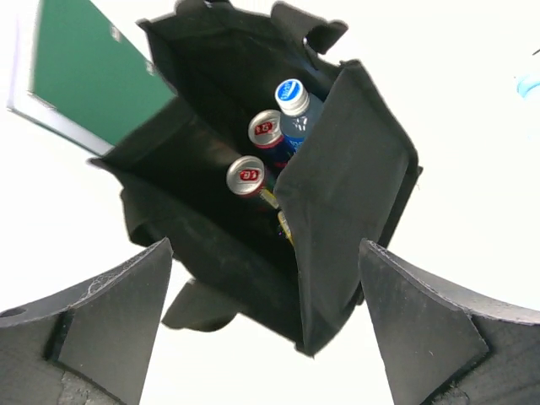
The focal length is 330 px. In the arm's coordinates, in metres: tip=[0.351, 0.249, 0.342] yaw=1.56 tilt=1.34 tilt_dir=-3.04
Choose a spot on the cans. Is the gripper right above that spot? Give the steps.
Cans: pixel (245, 175)
Where the gripper would land: (314, 283)
Gap right in the image ≈ -0.108 m
Gap up in the image ≈ 0.161 m
Image right, in the arm's axes = (cos(yaw), sin(yaw)) = (cos(1.56), sin(1.56)) = (0.011, 1.000)
Image up, in the arm's axes = (-sin(yaw), cos(yaw)) = (-1.000, 0.011)
Move = gap right × image right + gap up × image up = -0.108 × (0.011, 1.000) + 0.161 × (-1.000, 0.011) = (-0.162, -0.106) m
Goal = tip + move = (0.351, 0.249) + (-0.162, -0.106) = (0.189, 0.143) m
Length of the move = √((-0.162)² + (-0.106)²) = 0.194 m
Lined up (within 0.02 m)? 0.194 ≥ 0.02, so no
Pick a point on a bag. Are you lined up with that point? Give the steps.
Bag: pixel (354, 169)
Where the gripper would land: (314, 283)
Gap right in the image ≈ 0.030 m
Gap up in the image ≈ 0.102 m
Image right, in the arm's axes = (cos(yaw), sin(yaw)) = (cos(1.56), sin(1.56)) = (0.011, 1.000)
Image up, in the arm's axes = (-sin(yaw), cos(yaw)) = (-1.000, 0.011)
Move = gap right × image right + gap up × image up = 0.030 × (0.011, 1.000) + 0.102 × (-1.000, 0.011) = (-0.102, 0.031) m
Goal = tip + move = (0.351, 0.249) + (-0.102, 0.031) = (0.249, 0.280) m
Length of the move = √((-0.102)² + 0.031²) = 0.107 m
Lined up (within 0.02 m)? 0.107 ≥ 0.02, so no
